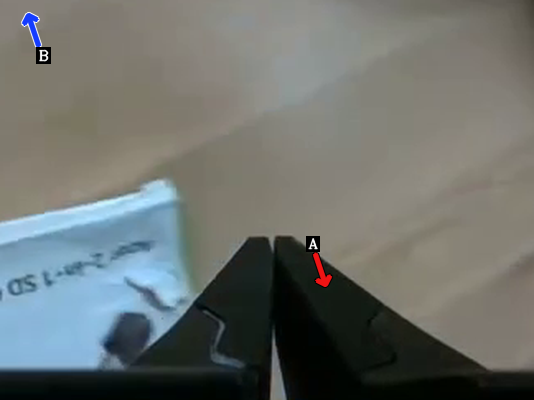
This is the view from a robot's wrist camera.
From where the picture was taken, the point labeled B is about 4.9 in away.
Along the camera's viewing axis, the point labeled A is 3.3 in out.
